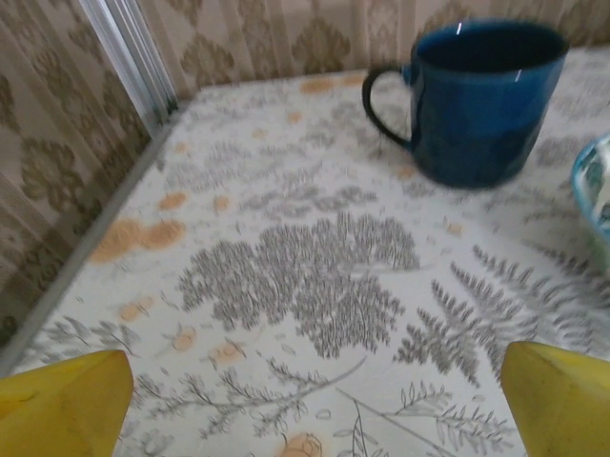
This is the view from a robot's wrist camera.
[request] When adding a border on one side to centre the blue mug, which side gets the border, left or right?
[reply] right
[request] Of the two upright gridlines in a rule-of-thirds overlay, which one, right or left, is closer to the blue mug?
[reply] right
